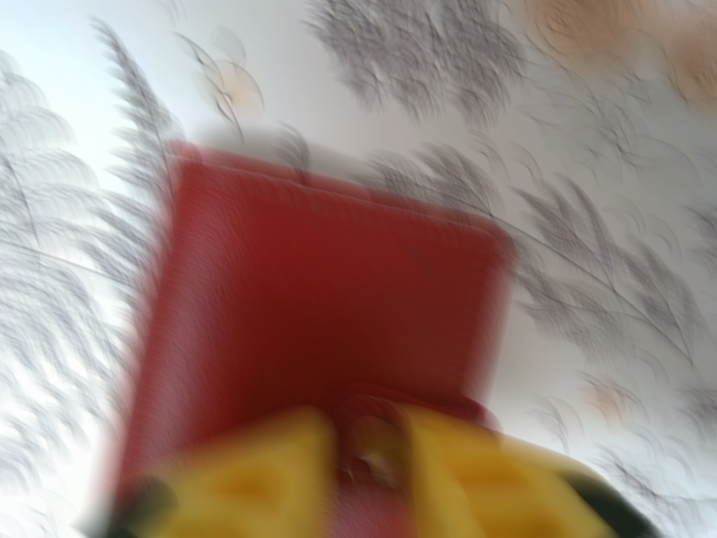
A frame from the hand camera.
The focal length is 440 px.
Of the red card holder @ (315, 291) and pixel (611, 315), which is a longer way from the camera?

Pixel (611, 315).

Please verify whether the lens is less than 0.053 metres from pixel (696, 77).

No.

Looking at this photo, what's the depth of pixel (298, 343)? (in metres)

0.084 metres.

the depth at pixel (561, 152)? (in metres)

0.112 metres.

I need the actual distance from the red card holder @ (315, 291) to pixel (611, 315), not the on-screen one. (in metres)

0.087 metres.

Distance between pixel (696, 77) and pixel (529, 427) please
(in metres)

0.105 metres.

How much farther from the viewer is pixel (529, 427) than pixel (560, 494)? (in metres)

0.060 metres.

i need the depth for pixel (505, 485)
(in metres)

0.069 metres.

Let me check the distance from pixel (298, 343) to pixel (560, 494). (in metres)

0.050 metres.

